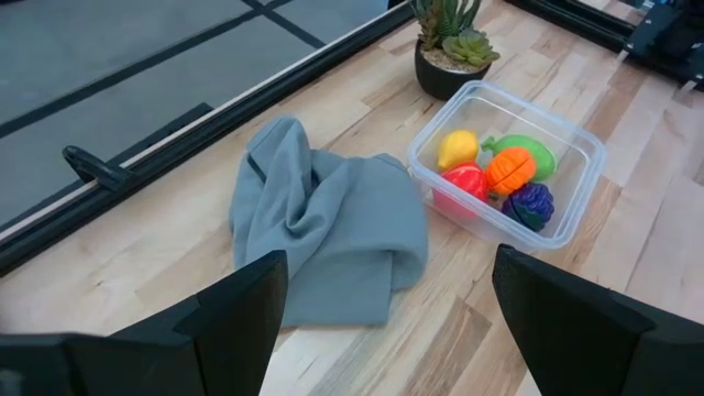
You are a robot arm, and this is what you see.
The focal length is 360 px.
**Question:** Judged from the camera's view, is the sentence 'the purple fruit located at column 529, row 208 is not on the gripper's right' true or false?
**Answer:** false

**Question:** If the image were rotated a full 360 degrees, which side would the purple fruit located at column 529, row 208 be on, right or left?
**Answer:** right

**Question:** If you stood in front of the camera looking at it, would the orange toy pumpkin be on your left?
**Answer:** yes

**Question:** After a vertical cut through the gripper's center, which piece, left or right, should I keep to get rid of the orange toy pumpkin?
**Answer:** left

